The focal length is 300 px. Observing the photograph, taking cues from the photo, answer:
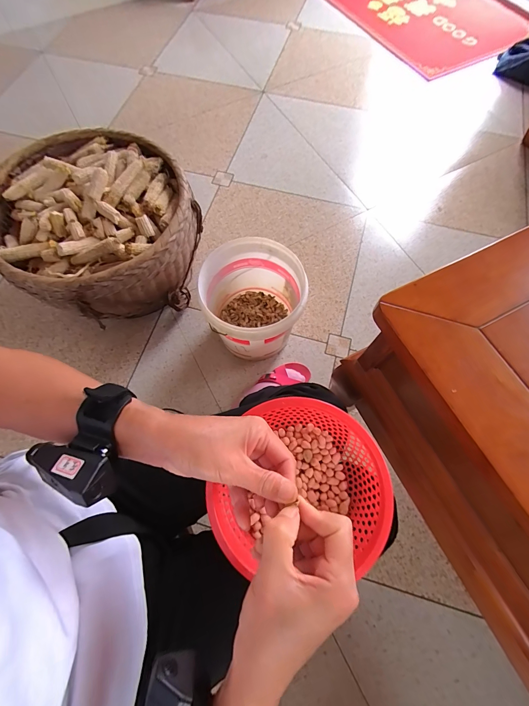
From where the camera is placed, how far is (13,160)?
2.728ft

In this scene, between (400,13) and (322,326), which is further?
(400,13)

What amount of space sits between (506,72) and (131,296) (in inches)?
81.04

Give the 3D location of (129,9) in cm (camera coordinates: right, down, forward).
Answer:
(-71.3, -181.6, 160.0)

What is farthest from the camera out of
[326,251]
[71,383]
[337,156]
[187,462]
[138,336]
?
[337,156]

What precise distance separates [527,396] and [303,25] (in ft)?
7.936

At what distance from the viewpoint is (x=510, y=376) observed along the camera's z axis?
0.321 metres

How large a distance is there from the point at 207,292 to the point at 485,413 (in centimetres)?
68.1

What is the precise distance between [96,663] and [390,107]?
80.82 inches

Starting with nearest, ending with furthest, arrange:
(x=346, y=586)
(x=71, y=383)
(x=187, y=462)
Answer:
(x=346, y=586) → (x=187, y=462) → (x=71, y=383)

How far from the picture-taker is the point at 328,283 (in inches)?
40.13

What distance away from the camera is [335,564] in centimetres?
20.7

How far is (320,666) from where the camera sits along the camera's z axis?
65.0 centimetres

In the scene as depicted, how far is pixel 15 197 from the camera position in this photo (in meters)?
0.820

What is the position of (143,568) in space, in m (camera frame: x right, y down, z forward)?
(-0.131, 0.233, 0.327)

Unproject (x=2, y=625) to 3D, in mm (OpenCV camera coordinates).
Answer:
(-155, 162, 180)

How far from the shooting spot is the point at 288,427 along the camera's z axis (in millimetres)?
372

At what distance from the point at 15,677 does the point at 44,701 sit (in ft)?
0.091

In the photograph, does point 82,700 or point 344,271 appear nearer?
point 82,700

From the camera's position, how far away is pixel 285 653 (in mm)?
197

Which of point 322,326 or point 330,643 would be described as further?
point 322,326

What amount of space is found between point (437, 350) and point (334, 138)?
1.339 meters

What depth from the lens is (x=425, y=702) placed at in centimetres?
64.4
